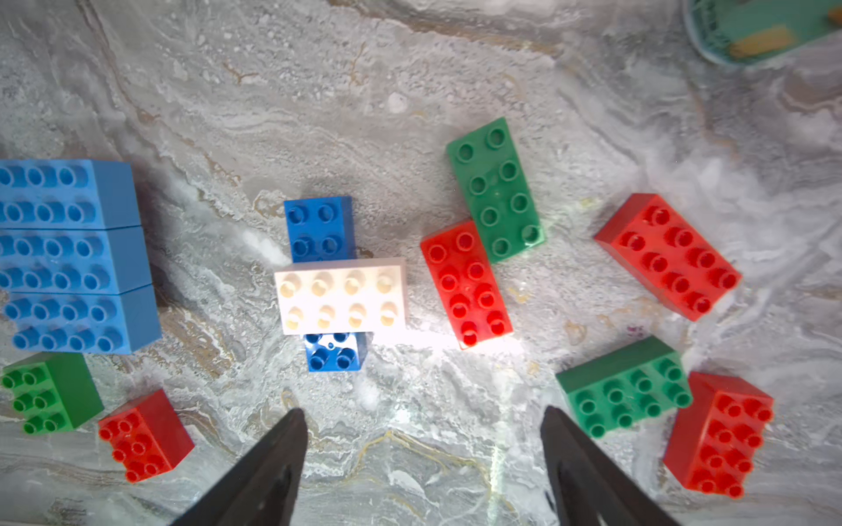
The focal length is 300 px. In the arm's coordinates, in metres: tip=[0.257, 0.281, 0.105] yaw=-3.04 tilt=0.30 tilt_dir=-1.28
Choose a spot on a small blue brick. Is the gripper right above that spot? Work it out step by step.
Small blue brick: at (106, 320)
Going straight down, the gripper lands at: (432, 316)
Error right in the image: about -0.167 m
Error up in the image: about 0.010 m
Image right, in the arm's axes = (cos(yaw), sin(yaw)) = (cos(-3.04), sin(-3.04)) = (-0.995, -0.101)
Image up, in the arm's axes = (-sin(yaw), cos(yaw)) = (0.101, -0.995)
Move = error right * image right + error up * image up = -0.167 * (-0.995, -0.101) + 0.010 * (0.101, -0.995) = (0.167, 0.007) m
Target = tip + move = (0.257, 0.281) + (0.167, 0.007) = (0.424, 0.288) m
Length of the move = sqrt(0.167^2 + 0.007^2) = 0.167 m
Lined up (within 0.02 m)? 0.167 >= 0.02, so no
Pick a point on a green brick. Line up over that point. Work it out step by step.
Green brick: at (627, 386)
Going straight down, the gripper lands at: (432, 316)
Error right in the image: about 0.113 m
Error up in the image: about -0.031 m
Image right, in the arm's axes = (cos(yaw), sin(yaw)) = (cos(-3.04), sin(-3.04)) = (-0.995, -0.101)
Image up, in the arm's axes = (-sin(yaw), cos(yaw)) = (0.101, -0.995)
Move = error right * image right + error up * image up = 0.113 * (-0.995, -0.101) + (-0.031) * (0.101, -0.995) = (-0.116, 0.019) m
Target = tip + move = (0.257, 0.281) + (-0.116, 0.019) = (0.141, 0.300) m
Length of the move = sqrt((-0.116)^2 + 0.019^2) = 0.118 m
Lined up to begin with (within 0.02 m)? 0.118 >= 0.02, so no
